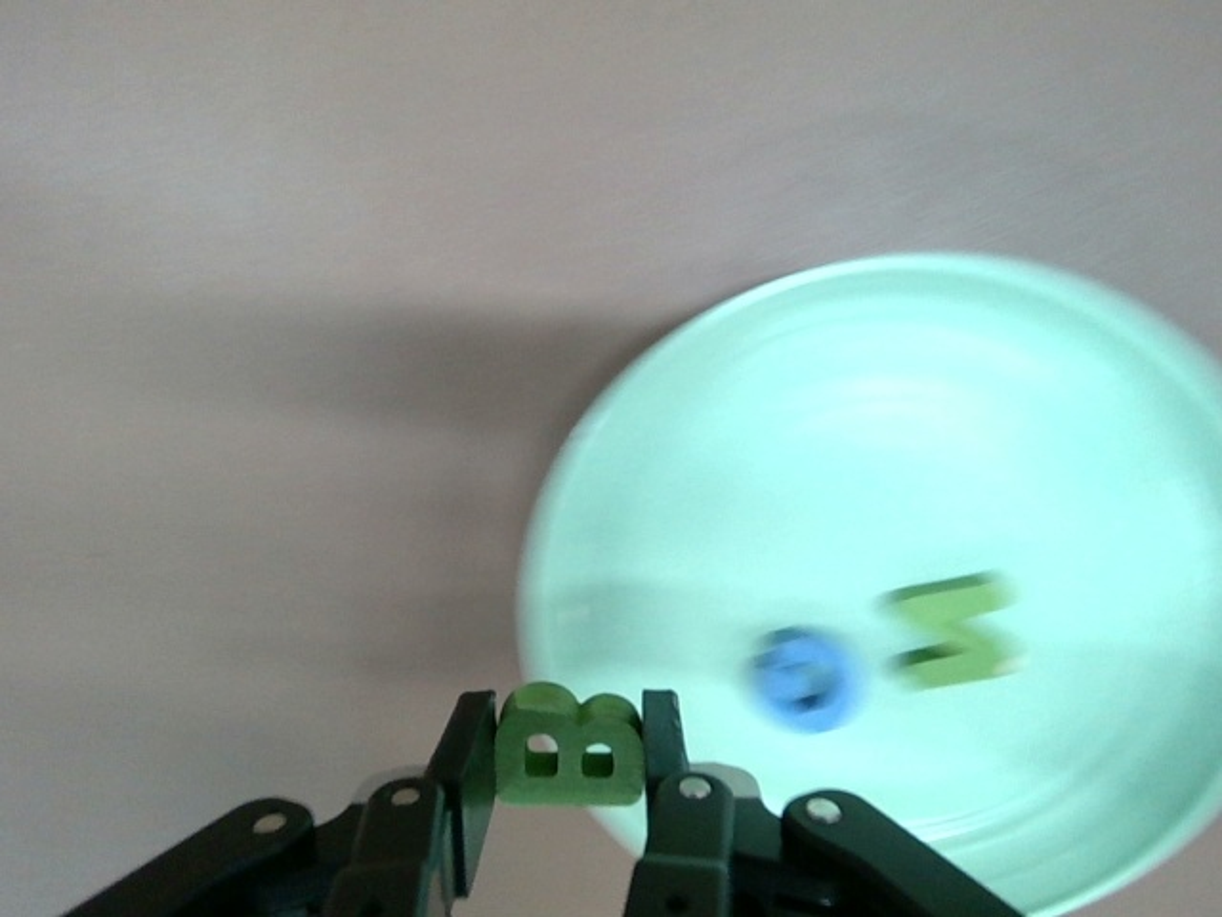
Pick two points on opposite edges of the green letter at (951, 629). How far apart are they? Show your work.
True size ~ 3.1 cm
Endpoints: (945, 579), (958, 685)
Size in the image = sqrt((958 - 945)**2 + (685 - 579)**2) = 107 px
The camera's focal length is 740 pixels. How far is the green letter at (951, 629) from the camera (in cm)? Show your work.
Distance = focal length * true size / size in the image = 740 * 3.1 / 107 = 21.4 cm
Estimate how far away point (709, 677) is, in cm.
22.9
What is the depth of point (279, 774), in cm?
26.1
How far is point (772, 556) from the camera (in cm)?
21.9
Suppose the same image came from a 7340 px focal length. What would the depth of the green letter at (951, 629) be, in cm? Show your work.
Distance = focal length * true size / size in the image = 7340 * 3.1 / 107 = 212.7 cm
